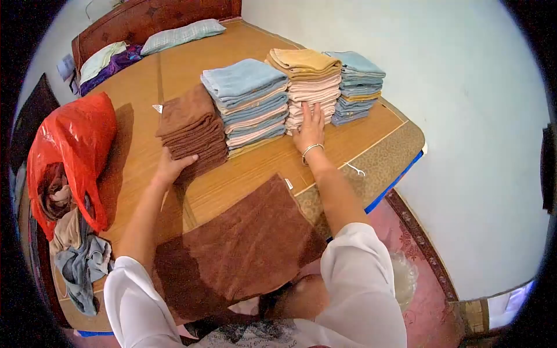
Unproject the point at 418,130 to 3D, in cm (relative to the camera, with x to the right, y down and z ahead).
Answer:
(58.4, -16.6, 58.9)

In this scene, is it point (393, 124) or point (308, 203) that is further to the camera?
point (393, 124)

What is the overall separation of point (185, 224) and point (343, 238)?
0.33 metres

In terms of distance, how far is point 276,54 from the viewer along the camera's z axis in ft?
1.35

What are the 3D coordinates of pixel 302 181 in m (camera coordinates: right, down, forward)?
(0.047, 0.030, 0.436)

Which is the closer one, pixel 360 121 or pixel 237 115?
pixel 237 115

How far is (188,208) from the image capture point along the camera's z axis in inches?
14.56

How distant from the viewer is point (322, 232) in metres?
0.39

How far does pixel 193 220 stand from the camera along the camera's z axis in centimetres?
35.5

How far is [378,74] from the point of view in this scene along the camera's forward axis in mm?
435

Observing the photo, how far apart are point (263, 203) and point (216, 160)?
159mm

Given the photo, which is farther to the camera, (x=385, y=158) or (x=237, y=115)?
(x=385, y=158)

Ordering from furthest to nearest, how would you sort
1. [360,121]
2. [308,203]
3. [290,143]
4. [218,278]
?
[360,121], [290,143], [308,203], [218,278]

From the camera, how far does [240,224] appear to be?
0.37m

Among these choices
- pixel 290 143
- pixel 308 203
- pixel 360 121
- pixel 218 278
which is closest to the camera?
pixel 218 278

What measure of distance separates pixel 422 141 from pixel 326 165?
52.8 cm

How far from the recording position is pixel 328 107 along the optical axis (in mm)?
505

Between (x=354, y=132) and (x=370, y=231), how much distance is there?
369 mm

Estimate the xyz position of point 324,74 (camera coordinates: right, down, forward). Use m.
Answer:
(0.107, -0.244, 0.404)

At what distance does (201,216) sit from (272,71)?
1.227 ft

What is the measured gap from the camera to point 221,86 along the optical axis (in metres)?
0.35

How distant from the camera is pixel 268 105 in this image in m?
0.40

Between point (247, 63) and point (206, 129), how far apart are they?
8.85 inches
